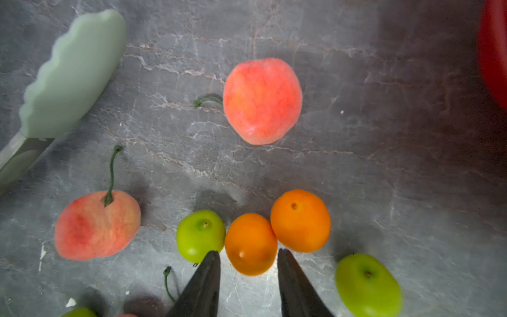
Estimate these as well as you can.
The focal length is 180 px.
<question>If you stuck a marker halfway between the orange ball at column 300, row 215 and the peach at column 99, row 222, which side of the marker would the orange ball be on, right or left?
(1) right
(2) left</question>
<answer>(1)</answer>
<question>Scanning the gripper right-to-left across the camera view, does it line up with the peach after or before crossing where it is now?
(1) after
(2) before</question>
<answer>(1)</answer>
